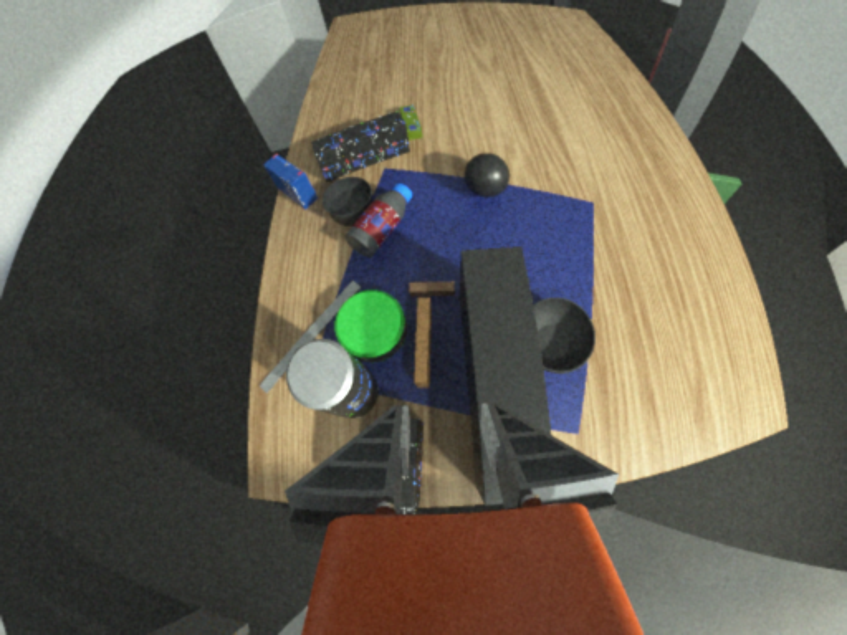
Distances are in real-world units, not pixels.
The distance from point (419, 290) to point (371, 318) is 71 mm.
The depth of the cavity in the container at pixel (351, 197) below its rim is 27 mm.
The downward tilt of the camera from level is 70°.
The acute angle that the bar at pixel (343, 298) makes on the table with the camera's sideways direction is 50°.
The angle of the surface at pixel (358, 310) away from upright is 90°.
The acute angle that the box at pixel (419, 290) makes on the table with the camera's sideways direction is 1°.
